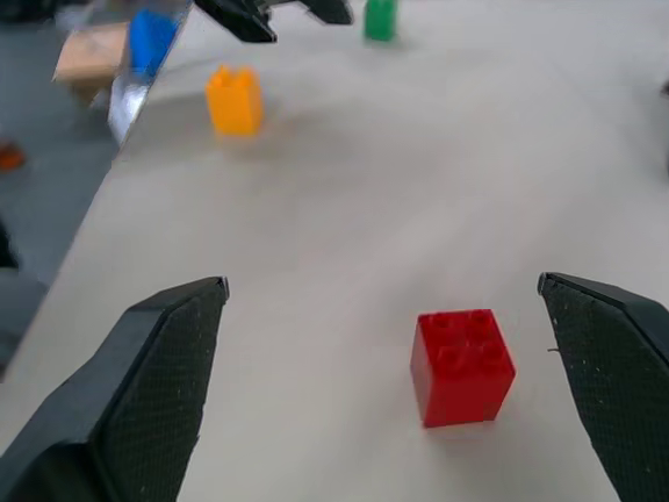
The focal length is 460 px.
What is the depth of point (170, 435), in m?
0.071
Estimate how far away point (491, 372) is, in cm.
16.7
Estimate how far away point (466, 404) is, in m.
0.178
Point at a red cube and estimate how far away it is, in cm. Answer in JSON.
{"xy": [462, 364], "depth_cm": 16.9}
